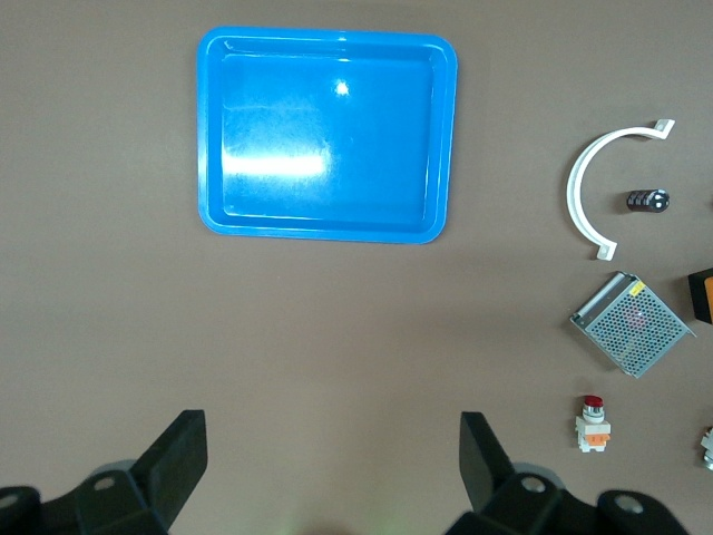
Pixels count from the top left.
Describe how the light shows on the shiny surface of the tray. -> Bright, glaring reflections
Give the depth of pixel x=651, y=235 relative to the camera. -> 60.7cm
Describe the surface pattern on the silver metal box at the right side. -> Its metal face is covered in a grid of small round holes.
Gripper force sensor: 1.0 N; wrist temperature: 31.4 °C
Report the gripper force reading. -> 1.0 N
How far off is the table @ x=332, y=463 from whoever took this picture? -> 67.1cm
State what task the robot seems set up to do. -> Probably picking or sorting parts
From where the camera is, is pixel x=25, y=463 the more distant one compared to pixel x=623, y=140? -> Yes
